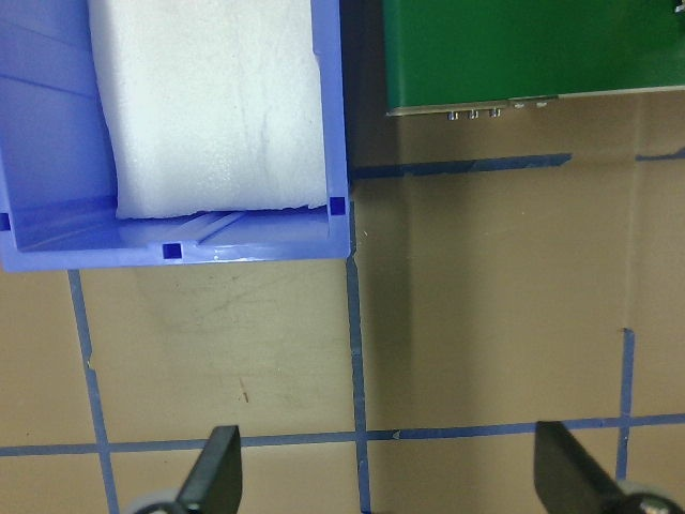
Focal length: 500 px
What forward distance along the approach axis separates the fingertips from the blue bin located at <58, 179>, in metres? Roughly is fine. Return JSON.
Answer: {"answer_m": 0.17}
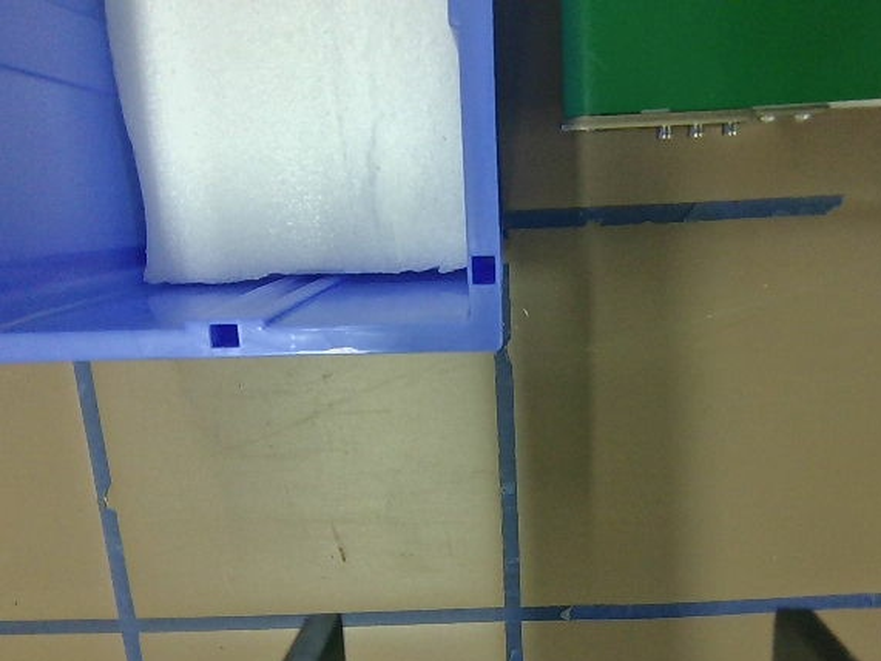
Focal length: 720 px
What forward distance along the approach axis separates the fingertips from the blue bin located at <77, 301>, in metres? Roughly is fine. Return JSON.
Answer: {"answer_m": 0.16}
